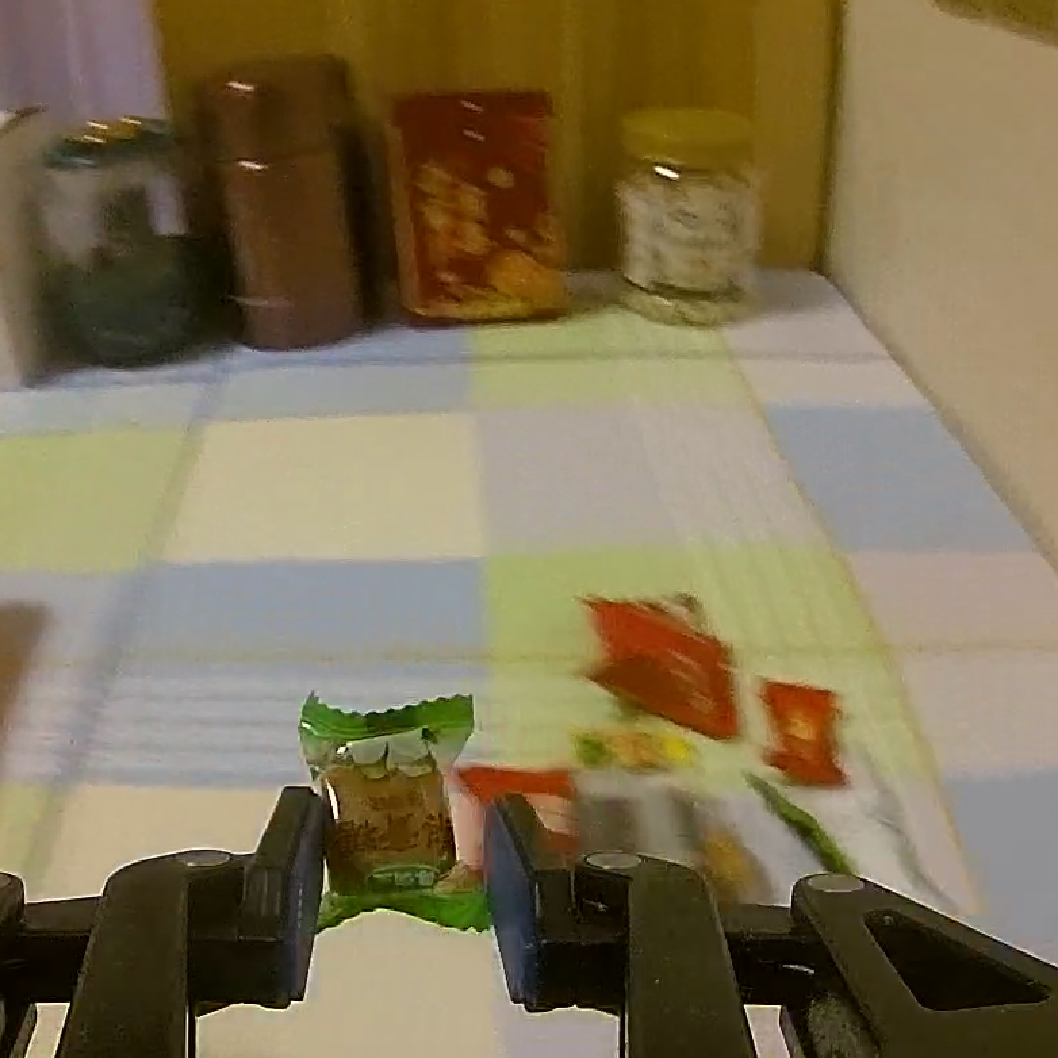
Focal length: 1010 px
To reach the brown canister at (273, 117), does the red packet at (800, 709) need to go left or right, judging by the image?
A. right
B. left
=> B
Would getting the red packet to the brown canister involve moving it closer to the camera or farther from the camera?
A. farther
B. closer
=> A
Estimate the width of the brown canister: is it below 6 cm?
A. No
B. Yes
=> A
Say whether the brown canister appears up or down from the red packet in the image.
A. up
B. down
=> A
